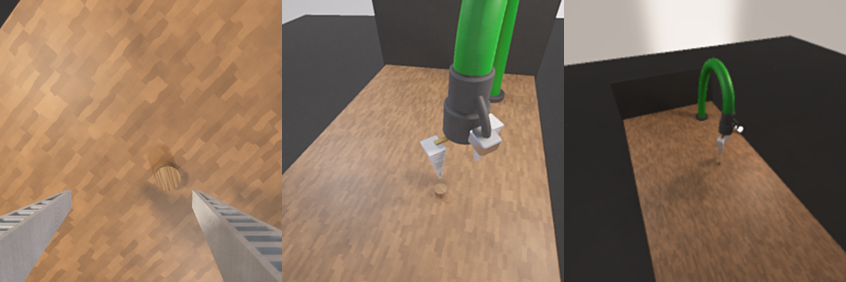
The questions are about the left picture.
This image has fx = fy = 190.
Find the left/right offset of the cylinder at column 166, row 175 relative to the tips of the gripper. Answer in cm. 3.5 cm right
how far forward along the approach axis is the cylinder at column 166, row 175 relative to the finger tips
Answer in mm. 75 mm
